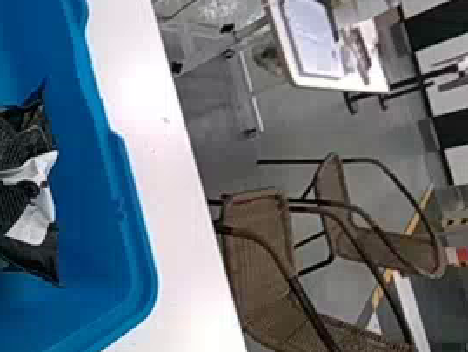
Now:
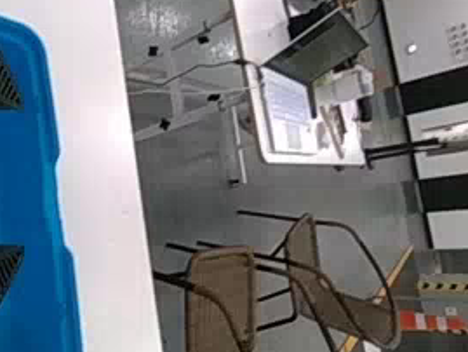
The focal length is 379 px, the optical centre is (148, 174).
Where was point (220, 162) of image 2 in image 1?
[233, 114]
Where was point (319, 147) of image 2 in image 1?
[345, 71]
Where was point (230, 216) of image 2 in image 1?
[250, 168]
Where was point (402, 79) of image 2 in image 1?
[407, 13]
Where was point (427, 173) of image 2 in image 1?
[440, 109]
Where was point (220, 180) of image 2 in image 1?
[235, 132]
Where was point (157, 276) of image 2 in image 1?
hidden
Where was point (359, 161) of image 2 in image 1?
[382, 88]
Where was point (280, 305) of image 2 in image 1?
[315, 250]
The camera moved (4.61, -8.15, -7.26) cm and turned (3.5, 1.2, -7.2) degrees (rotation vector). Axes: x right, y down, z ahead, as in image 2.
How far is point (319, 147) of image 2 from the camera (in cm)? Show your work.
In image 1: (345, 71)
Lens distortion: small
Corrected for the turn = (345, 71) rotated by (-3.5, -1.2, 7.2) degrees = (342, 121)
Disparity in y = 121 − 147 = -26 px
Pixels from centre = 121 − 174 = -53 px
Depth = (focal length × move down − pixels from centre × move ahead) ÷ disparity = (379 × (-8.15) − (-53) × (-7.26)) ÷ (-26) = (-3088.85 − 384.78) ÷ (-26) = -3473.63 ÷ (-26) = 133.6 cm
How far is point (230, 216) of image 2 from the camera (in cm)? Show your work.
In image 1: (250, 168)
Lens distortion: small
Corrected for the turn = (250, 168) rotated by (-3.5, -1.2, 7.2) degrees = (240, 203)
Disparity in y = 203 − 216 = -13 px
Pixels from centre = 203 − 174 = 29 px
Depth = (focal length × move down − pixels from centre × move ahead) ÷ disparity = (379 × (-8.15) − 29 × (-7.26)) ÷ (-13) = (-3088.85 − (-210.54)) ÷ (-13) = -2878.31 ÷ (-13) = 221.4 cm
